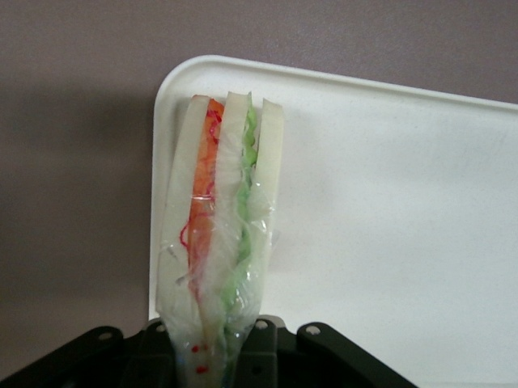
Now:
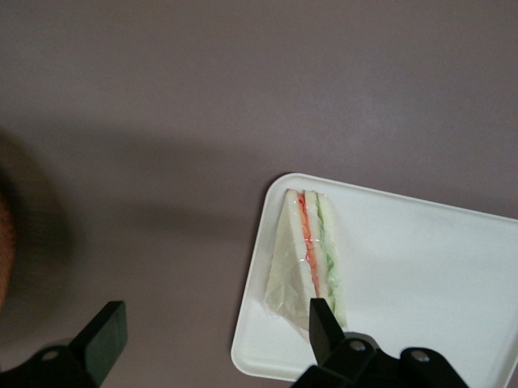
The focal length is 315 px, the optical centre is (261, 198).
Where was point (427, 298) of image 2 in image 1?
[458, 266]
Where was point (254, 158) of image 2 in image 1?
[124, 33]
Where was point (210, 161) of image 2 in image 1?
[33, 46]
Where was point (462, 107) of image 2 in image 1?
out of view
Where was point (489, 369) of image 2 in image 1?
out of view
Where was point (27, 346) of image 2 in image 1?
out of view
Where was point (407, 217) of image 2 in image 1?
[425, 133]
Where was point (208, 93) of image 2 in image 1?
out of view
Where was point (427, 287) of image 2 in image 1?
[458, 248]
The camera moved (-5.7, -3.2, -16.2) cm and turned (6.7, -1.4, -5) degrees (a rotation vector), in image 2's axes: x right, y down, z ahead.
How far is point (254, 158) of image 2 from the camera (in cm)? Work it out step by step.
Match in image 1: (124, 33)
Lens distortion: small
Without the rotation = (124, 33) rotated by (-6.7, 1.4, 5) degrees = (152, 69)
Disparity in x = 152 - 254 = -102 px
Pixels from centre = 152 - 261 = -109 px
Depth = (focal length · move right - pixels from centre · move ahead) / disparity = (315 · (-5.7) - (-109) · (-16.2)) / (-102) = (-1795.5 - 1765.8) / (-102) = -3561.3 / (-102) = 34.9 cm
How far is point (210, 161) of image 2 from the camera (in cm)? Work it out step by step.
Match in image 1: (33, 46)
Lens distortion: small
Without the rotation = (33, 46) rotated by (-6.7, 1.4, 5) degrees = (67, 74)
Disparity in x = 67 - 210 = -143 px
Pixels from centre = 67 - 261 = -194 px
Depth = (focal length · move right - pixels from centre · move ahead) / disparity = (315 · (-5.7) - (-194) · (-16.2)) / (-143) = (-1795.5 - 3142.8) / (-143) = -4938.3 / (-143) = 34.5 cm
